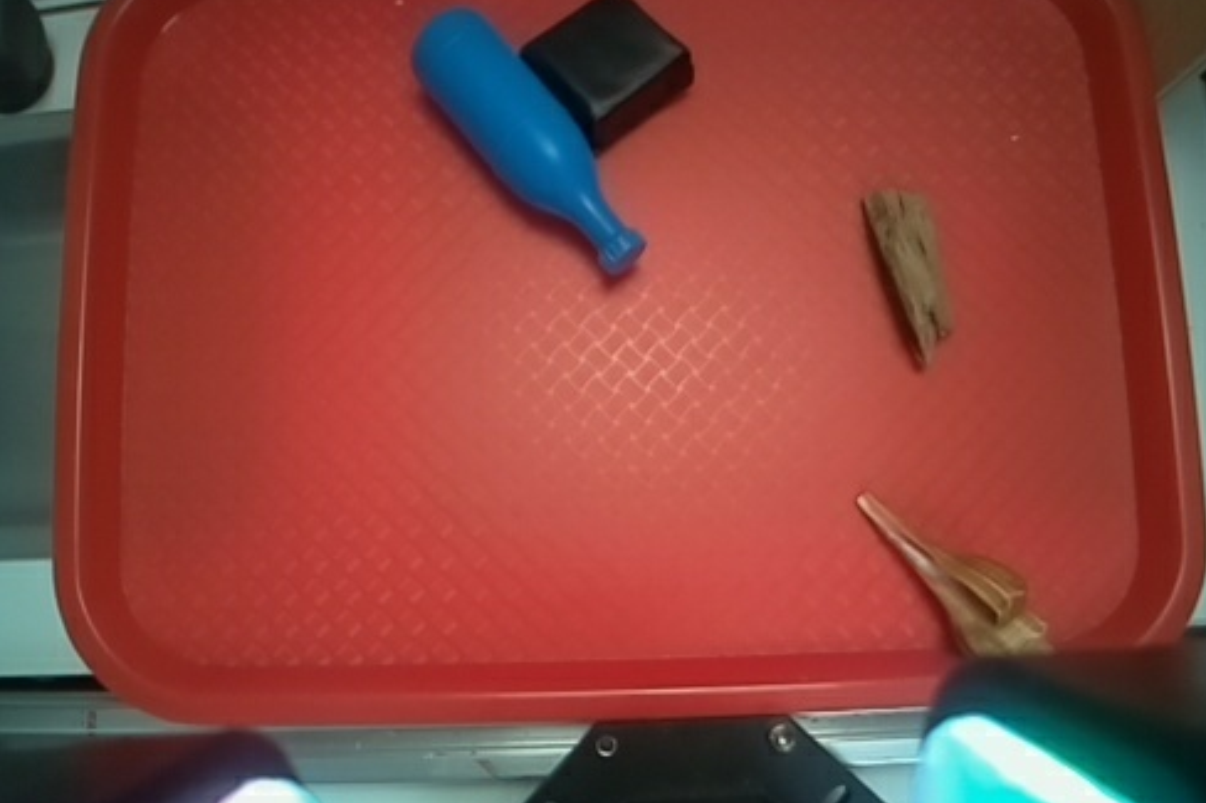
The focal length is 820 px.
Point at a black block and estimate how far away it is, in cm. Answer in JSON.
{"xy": [609, 67], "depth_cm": 29.2}
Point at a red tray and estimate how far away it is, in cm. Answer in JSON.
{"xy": [376, 529], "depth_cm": 29.7}
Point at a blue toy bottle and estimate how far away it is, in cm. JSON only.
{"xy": [517, 134], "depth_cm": 28.3}
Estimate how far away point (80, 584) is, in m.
0.282
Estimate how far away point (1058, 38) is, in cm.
31.1
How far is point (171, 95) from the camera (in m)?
0.308
